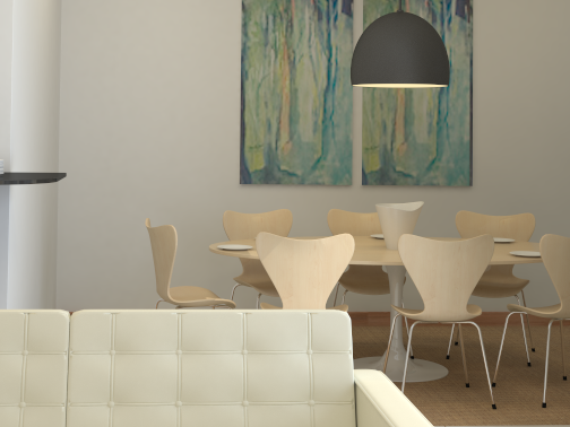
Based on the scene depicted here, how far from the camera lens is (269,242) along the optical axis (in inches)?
206

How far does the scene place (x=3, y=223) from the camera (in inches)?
186

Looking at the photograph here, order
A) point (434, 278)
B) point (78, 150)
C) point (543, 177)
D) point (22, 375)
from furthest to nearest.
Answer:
point (543, 177)
point (78, 150)
point (434, 278)
point (22, 375)

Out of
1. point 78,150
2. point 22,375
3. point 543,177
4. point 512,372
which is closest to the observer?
point 22,375

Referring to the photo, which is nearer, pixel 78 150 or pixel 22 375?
pixel 22 375

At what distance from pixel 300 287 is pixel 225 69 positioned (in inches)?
98.2

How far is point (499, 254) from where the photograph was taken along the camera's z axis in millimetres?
5939

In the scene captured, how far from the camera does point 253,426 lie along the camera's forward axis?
2.79 meters

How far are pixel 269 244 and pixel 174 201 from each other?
2189mm

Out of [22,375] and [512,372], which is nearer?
[22,375]

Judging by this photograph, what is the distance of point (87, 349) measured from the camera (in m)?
2.77

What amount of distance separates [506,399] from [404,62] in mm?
1928

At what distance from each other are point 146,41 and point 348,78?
1516mm

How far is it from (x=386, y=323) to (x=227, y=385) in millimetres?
4863

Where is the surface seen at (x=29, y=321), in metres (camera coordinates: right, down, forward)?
(-0.70, 0.30, 2.76)

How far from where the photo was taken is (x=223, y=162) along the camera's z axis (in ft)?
24.0

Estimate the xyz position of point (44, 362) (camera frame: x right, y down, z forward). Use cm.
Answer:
(-65, 40, 275)

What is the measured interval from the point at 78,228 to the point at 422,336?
2553 millimetres

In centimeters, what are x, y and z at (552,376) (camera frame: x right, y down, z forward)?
(156, 95, 616)

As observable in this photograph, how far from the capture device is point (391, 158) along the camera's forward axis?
746 centimetres

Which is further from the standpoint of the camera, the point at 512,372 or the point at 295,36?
the point at 295,36

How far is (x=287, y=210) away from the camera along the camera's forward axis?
6.75 metres

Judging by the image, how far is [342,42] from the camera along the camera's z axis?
24.1ft
